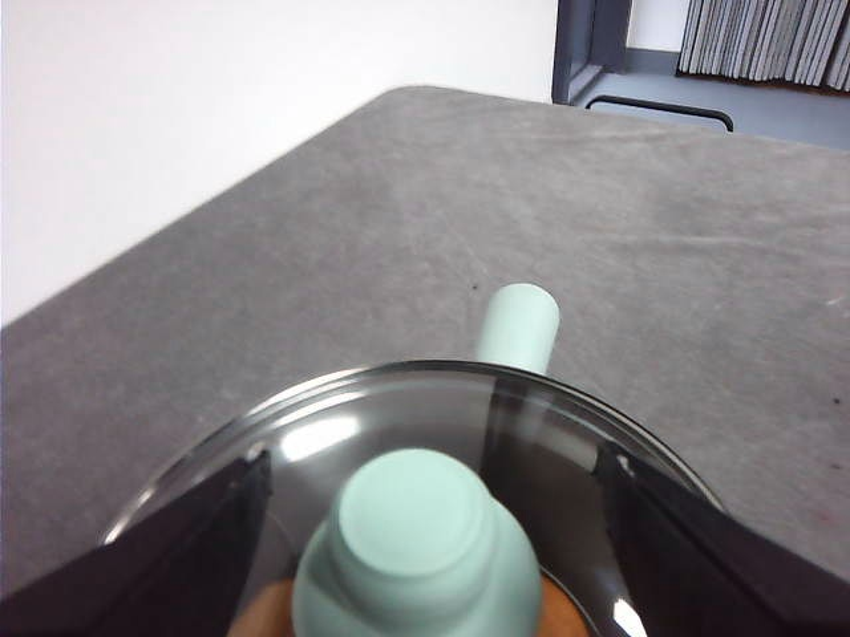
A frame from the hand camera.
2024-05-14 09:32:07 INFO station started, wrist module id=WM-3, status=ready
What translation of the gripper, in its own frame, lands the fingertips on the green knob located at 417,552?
It needs 0.2 inches to the left, 0.2 inches down and 0.8 inches back.
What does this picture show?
A gripper's two dark fingers are on either side of a pale green knob on a clear lid, with a pale green handle behind it, all on a grey surface.
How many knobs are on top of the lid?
There is one knob.
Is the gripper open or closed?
The gripper is open.
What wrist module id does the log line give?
The wrist module id is WM-3.
